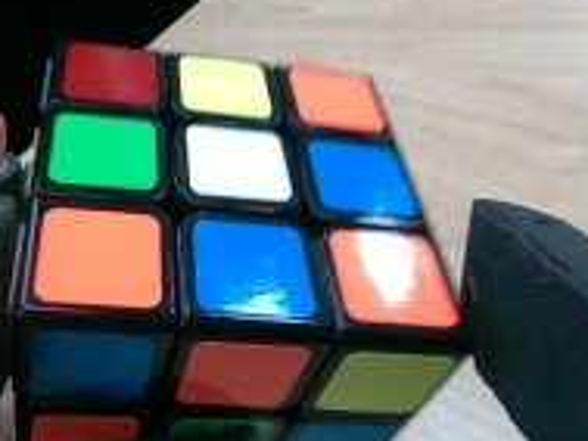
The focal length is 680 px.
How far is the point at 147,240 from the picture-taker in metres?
0.10

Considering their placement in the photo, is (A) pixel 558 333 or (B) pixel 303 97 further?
(B) pixel 303 97

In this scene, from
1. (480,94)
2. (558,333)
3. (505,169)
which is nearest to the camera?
(558,333)

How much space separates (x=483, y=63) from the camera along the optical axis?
331 millimetres

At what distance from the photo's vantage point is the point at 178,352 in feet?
0.30

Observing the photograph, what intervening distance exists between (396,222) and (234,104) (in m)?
0.04

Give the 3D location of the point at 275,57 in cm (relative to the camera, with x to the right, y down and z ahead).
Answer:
(-1.2, -9.9, 41.2)

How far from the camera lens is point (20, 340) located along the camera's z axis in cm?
7.4

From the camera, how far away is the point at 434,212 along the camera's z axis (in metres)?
0.28

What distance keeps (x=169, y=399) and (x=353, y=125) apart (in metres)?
0.06

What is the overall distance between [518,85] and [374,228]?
22.5 cm

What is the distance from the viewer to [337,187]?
11.4 centimetres

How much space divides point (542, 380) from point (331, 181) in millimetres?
45

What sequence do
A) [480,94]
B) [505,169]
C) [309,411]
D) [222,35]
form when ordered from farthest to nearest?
[222,35], [480,94], [505,169], [309,411]

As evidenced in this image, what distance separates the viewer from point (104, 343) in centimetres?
8.8

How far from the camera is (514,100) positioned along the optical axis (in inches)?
11.95

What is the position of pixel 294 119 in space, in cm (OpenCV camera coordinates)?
(0.0, -1.8, 12.2)

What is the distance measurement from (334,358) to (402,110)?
0.24 metres

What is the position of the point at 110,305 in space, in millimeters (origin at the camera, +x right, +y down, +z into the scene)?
(-24, 11, 88)

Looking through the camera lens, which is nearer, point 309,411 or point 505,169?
point 309,411

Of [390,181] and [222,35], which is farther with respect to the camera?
[222,35]

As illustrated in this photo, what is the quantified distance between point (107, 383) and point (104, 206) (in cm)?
2.6

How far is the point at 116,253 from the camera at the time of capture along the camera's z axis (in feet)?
0.31
